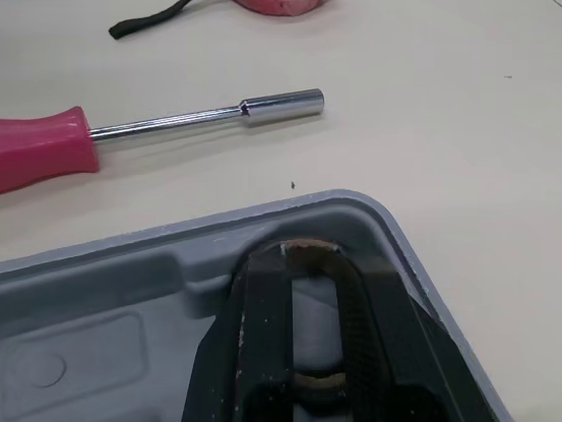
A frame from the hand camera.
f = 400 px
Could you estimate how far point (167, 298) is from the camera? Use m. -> Around 0.103 meters.
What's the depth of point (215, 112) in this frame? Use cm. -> The camera is 14.8 centimeters from point (215, 112).
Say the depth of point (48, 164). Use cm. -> It's roughly 12.7 centimeters from the lens.
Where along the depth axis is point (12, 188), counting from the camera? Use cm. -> Estimated at 12.8 centimeters.
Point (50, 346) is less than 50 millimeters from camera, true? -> No.
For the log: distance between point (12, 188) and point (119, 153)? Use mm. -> It's about 35 millimeters.
